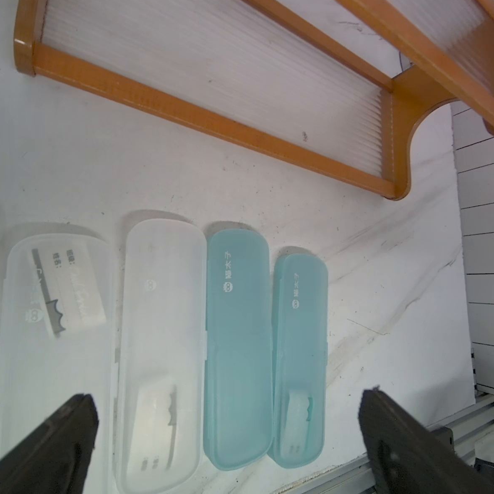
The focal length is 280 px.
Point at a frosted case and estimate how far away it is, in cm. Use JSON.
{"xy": [159, 407], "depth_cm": 25.6}
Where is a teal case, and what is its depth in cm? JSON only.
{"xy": [237, 412], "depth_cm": 27.9}
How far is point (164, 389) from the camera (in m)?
0.259
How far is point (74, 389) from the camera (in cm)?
22.3
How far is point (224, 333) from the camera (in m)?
0.288
